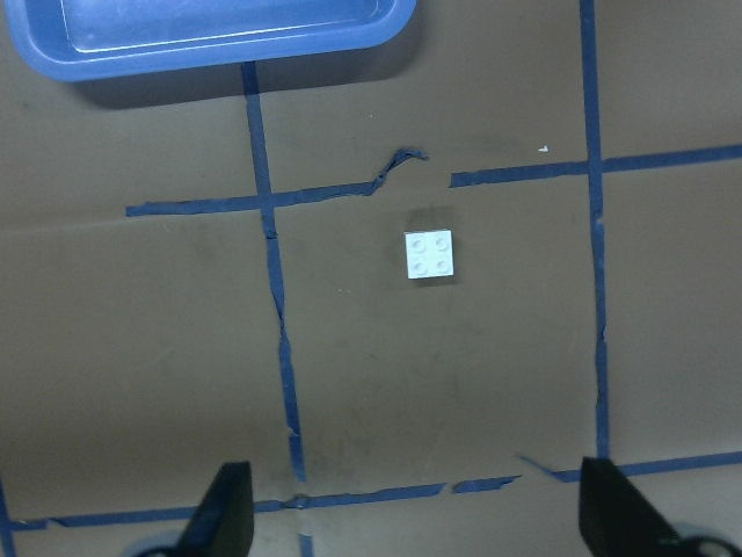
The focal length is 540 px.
* **sideways offset of the blue tray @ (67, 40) from fingertips:** 223 mm left
* **tool tip to the blue tray along axis:** 232 mm
* **Wrist-cam up/down from the gripper axis toward the blue tray:** up
